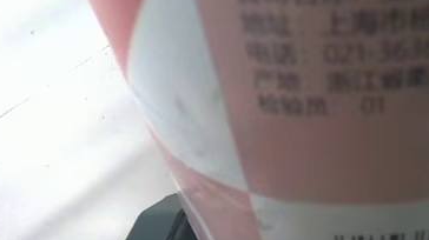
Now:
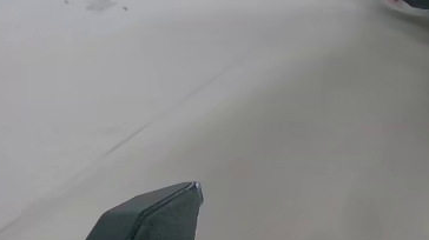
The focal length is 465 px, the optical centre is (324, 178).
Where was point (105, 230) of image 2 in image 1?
on the gripper
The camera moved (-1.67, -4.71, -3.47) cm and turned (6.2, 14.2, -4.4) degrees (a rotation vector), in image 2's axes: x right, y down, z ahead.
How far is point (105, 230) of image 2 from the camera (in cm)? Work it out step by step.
Same point in image 1: it moves with the camera, so can't triangulate
Depth by eye ≈ 7.1 cm
